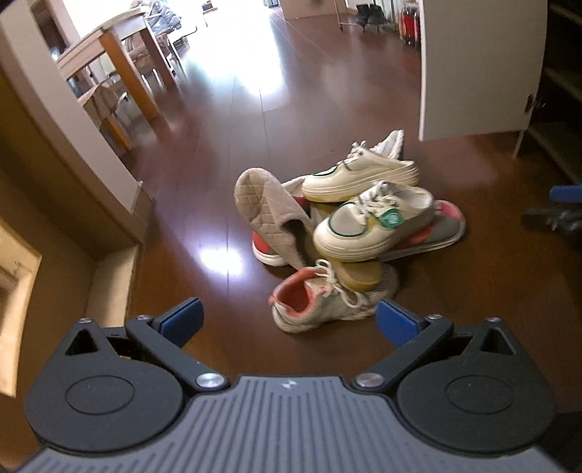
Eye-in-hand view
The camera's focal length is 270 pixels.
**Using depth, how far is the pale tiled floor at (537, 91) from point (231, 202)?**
not in the image

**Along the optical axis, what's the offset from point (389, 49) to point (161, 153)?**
-18.7cm

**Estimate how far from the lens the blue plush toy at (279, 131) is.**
blue plush toy not visible

